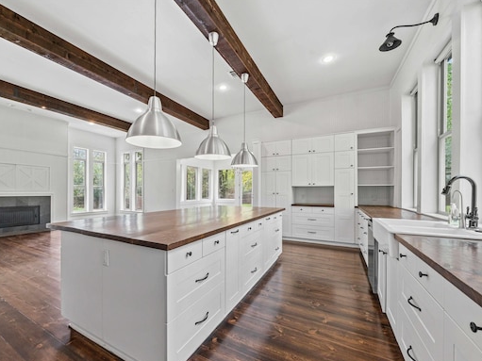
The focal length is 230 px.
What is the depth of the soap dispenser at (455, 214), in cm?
193.7
